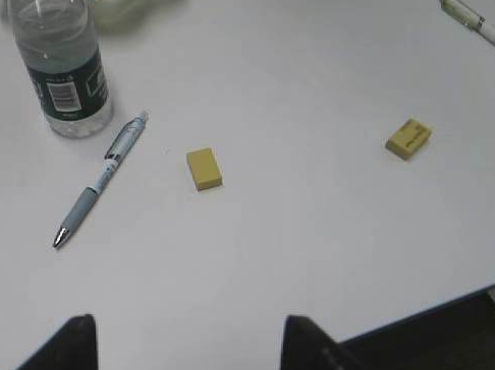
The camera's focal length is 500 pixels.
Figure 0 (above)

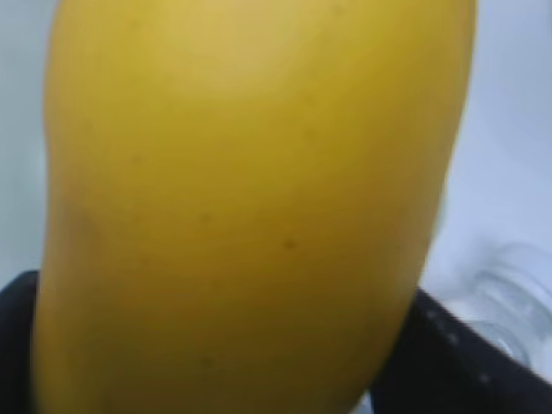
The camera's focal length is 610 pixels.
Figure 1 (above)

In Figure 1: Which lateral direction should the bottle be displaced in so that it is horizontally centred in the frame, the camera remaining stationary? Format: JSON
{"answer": "left"}
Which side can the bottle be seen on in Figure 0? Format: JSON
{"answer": "left"}
